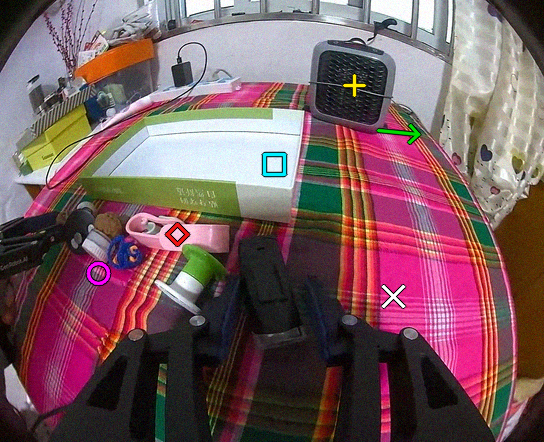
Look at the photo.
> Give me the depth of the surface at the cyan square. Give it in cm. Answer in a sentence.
The camera sees the surface at the cyan square at a depth of 20.4 centimeters.
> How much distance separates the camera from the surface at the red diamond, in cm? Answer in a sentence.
The depth of the surface at the red diamond is 12.7 centimeters.
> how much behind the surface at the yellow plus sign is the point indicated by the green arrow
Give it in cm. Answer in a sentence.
Compared with the surface at the yellow plus sign, the point indicated by the green arrow is farther from the lens by 8.3 centimeters.
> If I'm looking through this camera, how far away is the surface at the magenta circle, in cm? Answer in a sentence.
The z-distance from the camera to the surface at the magenta circle is 12.8 centimeters.
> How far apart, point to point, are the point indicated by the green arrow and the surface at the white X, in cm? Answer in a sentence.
The vector from the point indicated by the green arrow to the surface at the white X has a length of 34.6 centimeters.
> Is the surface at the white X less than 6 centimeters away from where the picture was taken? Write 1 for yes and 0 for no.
0
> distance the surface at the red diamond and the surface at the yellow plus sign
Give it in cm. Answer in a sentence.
The real-world distance between the surface at the red diamond and the surface at the yellow plus sign is approximately 27.1 centimeters.
